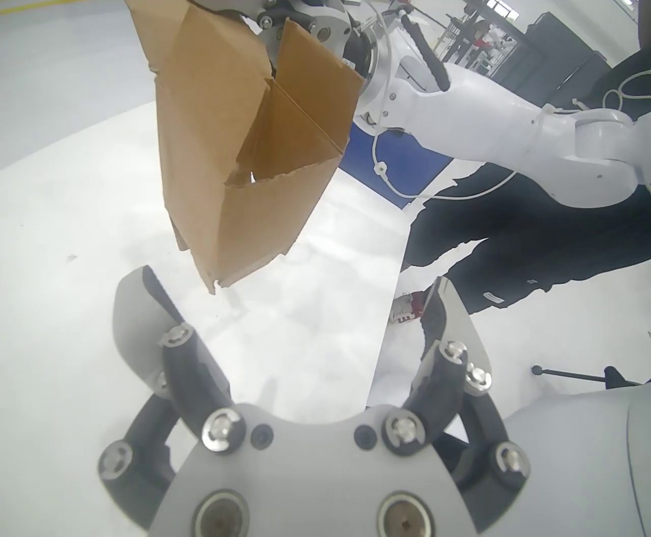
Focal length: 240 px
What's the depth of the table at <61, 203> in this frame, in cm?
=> About 30.2 cm from the camera.
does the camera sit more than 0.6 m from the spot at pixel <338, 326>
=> no
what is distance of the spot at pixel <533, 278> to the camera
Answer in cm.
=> Approximately 65.6 cm.
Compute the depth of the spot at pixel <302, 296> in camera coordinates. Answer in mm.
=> Estimated at 368 mm.
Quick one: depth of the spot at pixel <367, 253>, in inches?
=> It's 18.4 in away.
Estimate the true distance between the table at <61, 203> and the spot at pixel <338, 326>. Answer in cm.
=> Roughly 41.8 cm in a straight line.
